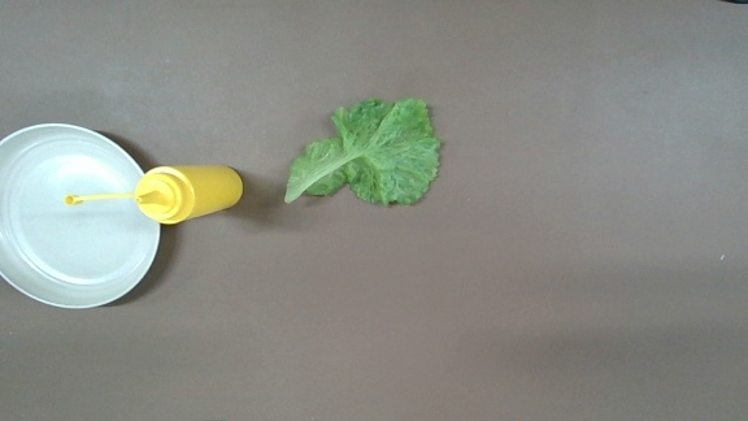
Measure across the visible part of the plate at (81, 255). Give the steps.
Real span ≈ 19.5 cm
Opposite edges: (76, 126), (76, 307)
Span in the image = 307 − 126 = 181 px
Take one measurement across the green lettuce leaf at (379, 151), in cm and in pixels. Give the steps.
Real span ≈ 14.0 cm
Opposite edges: (305, 149), (438, 153)
Span in the image = √((438 − 305)² + (153 − 149)²) = 133 px
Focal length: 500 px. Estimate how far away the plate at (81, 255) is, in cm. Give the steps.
Distance from the camera = focal length × real span / span in the image = 500 × 19.5 / 181 = 53.9 cm
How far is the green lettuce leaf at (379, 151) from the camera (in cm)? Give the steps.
Distance from the camera = focal length × real span / span in the image = 500 × 14.0 / 133 = 52.6 cm
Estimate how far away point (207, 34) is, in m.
0.526
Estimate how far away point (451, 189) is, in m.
0.553
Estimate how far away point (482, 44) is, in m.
0.529
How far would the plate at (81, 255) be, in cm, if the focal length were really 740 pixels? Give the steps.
Distance from the camera = focal length × real span / span in the image = 740 × 19.5 / 181 = 79.7 cm
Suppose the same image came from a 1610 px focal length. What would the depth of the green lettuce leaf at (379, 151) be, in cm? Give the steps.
Distance from the camera = focal length × real span / span in the image = 1610 × 14.0 / 133 = 169.5 cm
